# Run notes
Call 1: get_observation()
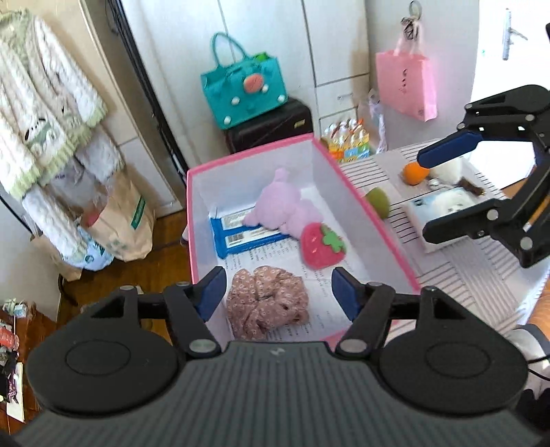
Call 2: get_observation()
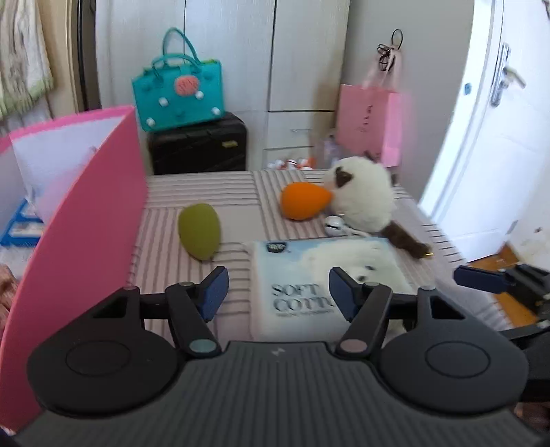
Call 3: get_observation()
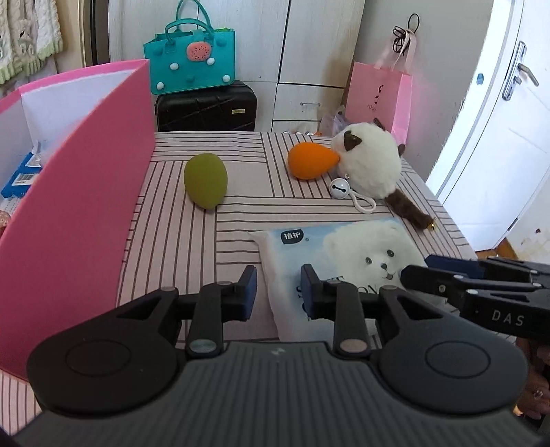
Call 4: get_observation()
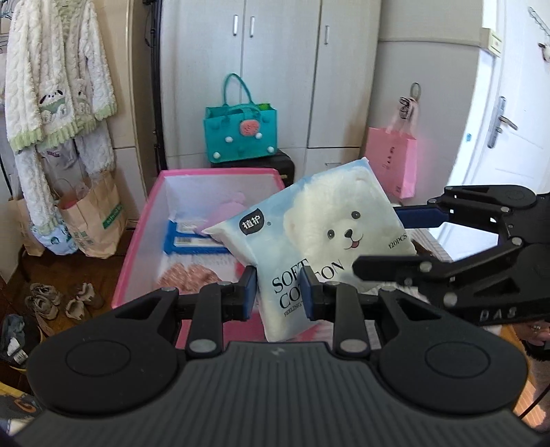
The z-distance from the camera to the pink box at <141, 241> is 10.9 inches.
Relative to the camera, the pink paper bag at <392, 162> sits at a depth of 39.6 inches.
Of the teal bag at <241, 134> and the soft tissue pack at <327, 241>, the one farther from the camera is the teal bag.
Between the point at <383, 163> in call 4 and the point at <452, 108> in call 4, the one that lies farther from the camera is the point at <383, 163> in call 4.
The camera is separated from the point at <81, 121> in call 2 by 8.0 inches.
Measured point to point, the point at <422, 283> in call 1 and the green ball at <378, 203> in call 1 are 5.4 inches apart.
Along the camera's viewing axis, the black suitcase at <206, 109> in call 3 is 29.8 inches out.
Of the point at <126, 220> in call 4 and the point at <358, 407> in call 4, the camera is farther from the point at <126, 220> in call 4.
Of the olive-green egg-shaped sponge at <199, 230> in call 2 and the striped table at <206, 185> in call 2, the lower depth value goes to the olive-green egg-shaped sponge.
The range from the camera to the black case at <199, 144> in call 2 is 30.8 inches.
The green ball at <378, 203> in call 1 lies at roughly 14.4 inches from the camera.
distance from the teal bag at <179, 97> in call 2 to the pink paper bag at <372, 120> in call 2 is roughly 24.8 inches
